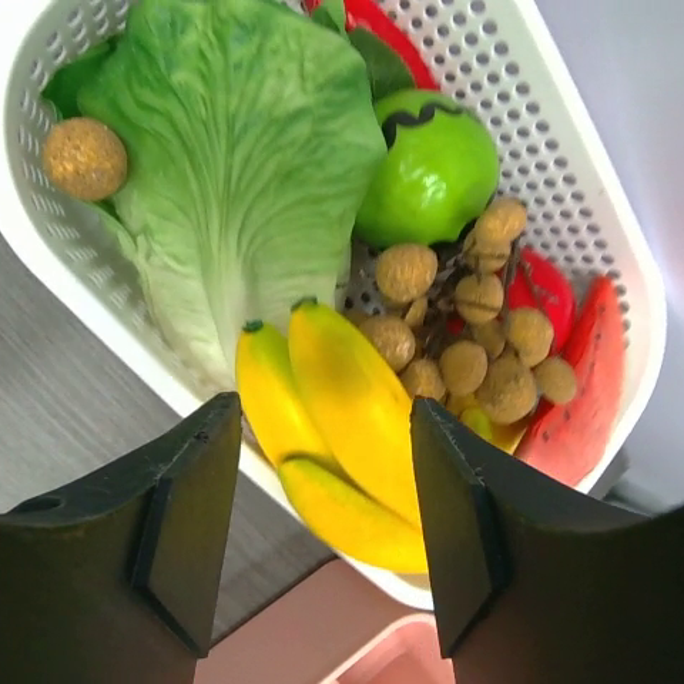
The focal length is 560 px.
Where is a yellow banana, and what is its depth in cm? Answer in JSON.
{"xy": [277, 413], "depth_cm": 20.9}
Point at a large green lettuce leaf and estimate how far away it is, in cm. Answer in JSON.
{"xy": [235, 100], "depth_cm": 19.5}
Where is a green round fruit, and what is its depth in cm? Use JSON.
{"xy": [438, 177], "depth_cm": 24.8}
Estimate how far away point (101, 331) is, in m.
0.20
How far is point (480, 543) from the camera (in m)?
0.08
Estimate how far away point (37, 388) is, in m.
0.27
